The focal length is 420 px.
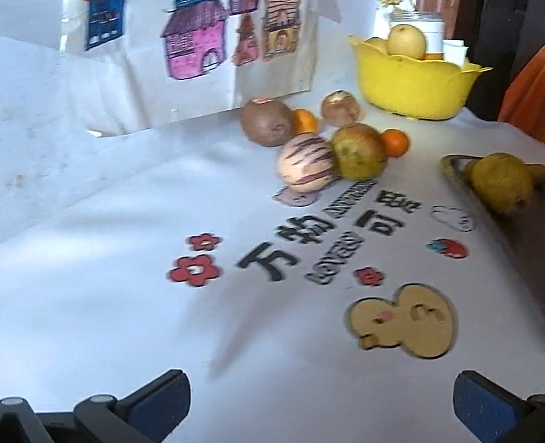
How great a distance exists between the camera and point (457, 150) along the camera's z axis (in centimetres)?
47.8

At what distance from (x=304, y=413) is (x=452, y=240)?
19.1cm

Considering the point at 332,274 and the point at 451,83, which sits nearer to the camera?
the point at 332,274

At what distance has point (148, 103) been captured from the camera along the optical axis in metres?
0.324

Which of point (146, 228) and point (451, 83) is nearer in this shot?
point (146, 228)

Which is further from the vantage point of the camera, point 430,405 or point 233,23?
point 233,23

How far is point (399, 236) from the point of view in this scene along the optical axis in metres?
0.290

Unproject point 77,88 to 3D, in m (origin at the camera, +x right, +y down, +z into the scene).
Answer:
(-0.144, -0.100, 0.269)

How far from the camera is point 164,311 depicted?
0.210 m

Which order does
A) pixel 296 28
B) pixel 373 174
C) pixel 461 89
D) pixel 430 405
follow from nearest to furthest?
pixel 430 405 → pixel 373 174 → pixel 296 28 → pixel 461 89

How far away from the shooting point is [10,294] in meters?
0.208

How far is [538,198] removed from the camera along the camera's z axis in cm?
37.1

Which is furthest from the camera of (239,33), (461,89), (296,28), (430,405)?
(461,89)

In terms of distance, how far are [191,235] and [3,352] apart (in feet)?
0.471

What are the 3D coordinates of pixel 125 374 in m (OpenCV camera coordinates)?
(-0.070, 0.068, 0.173)

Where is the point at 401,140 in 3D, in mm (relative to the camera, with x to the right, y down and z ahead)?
(136, -90, 423)

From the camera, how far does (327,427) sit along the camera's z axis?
0.508 feet

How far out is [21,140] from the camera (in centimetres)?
25.1

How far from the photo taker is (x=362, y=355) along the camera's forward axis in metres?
0.191

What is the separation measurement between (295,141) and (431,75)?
0.292 meters

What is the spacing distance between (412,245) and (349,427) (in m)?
0.159

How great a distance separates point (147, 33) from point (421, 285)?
0.286 metres

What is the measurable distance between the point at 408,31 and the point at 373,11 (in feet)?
0.585
